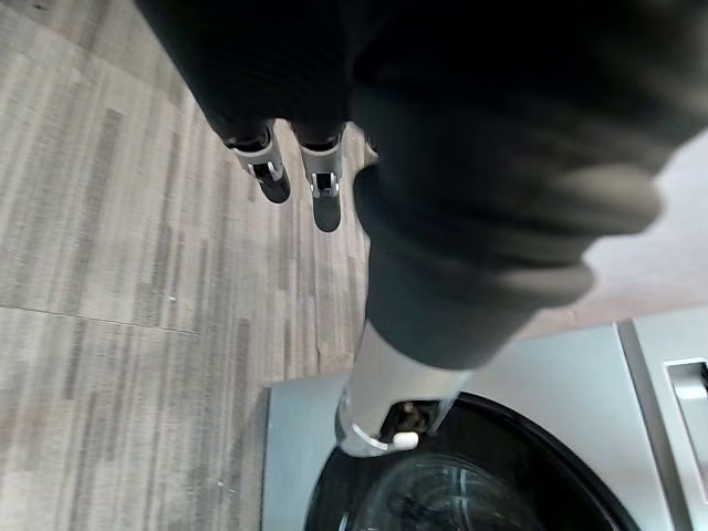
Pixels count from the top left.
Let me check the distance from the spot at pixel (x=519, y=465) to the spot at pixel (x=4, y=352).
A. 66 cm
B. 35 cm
A.
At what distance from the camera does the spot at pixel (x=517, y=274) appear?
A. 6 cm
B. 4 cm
A.
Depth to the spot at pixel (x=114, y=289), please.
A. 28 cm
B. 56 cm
B.
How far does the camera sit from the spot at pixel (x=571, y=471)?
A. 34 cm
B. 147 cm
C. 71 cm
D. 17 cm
A.
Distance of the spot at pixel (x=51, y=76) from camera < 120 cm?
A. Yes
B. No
A.
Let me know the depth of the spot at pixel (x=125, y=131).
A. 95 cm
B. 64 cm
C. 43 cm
B.
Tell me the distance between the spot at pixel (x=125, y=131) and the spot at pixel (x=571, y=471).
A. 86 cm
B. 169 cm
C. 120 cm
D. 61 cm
A.
